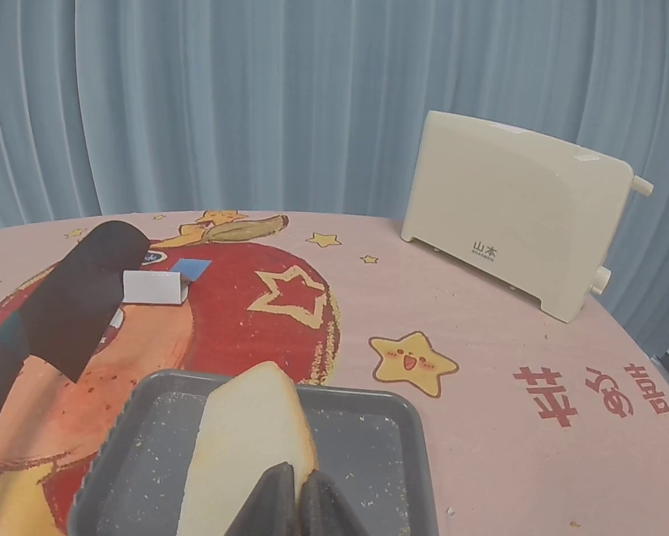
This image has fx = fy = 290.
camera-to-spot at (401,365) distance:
187 mm.
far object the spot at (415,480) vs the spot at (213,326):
The spot at (213,326).
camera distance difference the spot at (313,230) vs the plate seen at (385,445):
249 mm.
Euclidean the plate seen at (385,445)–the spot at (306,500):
81 mm.
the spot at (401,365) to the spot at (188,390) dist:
135 mm.
